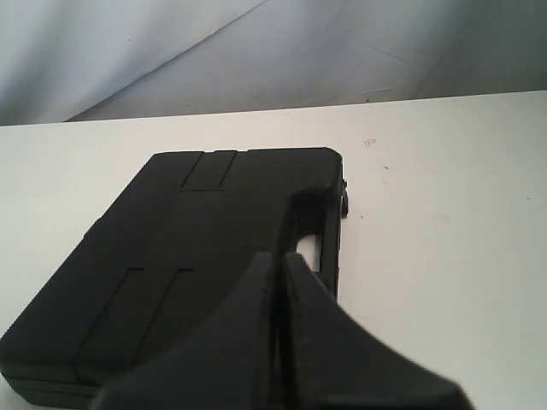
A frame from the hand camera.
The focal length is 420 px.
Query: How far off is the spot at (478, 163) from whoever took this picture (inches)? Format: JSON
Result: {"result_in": 19.4}
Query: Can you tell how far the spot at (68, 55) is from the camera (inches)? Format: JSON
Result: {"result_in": 37.2}
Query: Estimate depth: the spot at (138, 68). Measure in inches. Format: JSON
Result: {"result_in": 37.3}
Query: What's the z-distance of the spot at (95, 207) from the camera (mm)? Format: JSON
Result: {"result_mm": 509}
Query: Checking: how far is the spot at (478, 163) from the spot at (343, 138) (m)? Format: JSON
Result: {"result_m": 0.173}
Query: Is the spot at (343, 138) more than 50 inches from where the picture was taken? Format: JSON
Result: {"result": false}
